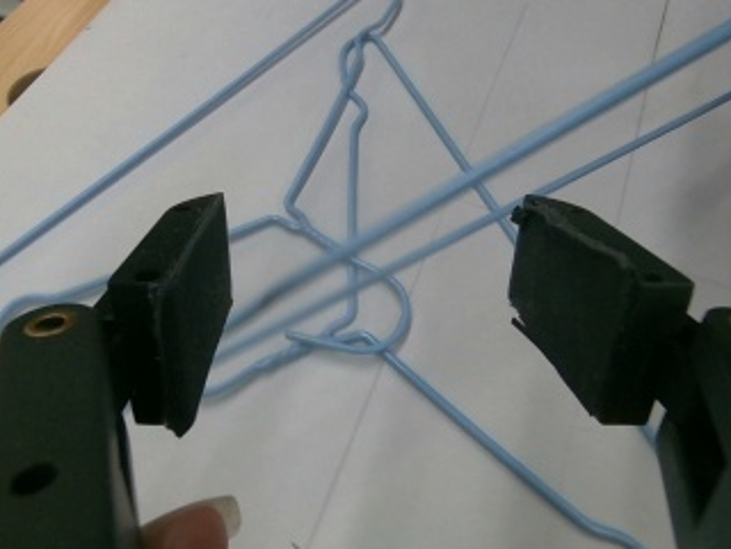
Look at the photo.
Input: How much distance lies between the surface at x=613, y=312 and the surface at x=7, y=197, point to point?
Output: 0.334 m
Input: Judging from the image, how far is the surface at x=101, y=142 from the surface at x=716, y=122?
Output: 0.384 m
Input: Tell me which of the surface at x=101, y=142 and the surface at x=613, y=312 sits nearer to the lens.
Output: The surface at x=613, y=312
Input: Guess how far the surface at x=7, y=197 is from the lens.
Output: 0.289 m
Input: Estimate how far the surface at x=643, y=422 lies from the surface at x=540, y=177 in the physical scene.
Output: 0.231 m
